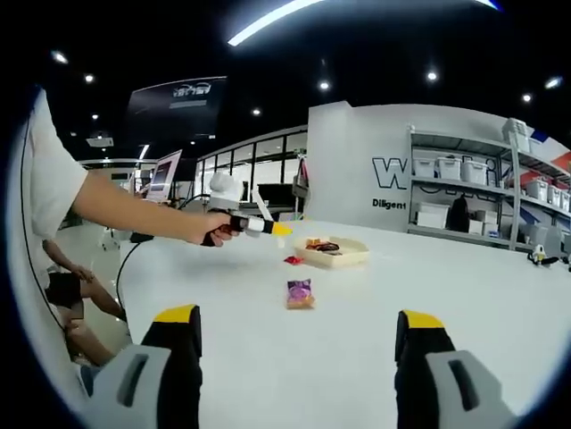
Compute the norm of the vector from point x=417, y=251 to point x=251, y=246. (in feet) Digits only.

1.9

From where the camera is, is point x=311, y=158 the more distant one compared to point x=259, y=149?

no

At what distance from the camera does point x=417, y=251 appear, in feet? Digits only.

1.9

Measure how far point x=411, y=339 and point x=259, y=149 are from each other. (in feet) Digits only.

15.5

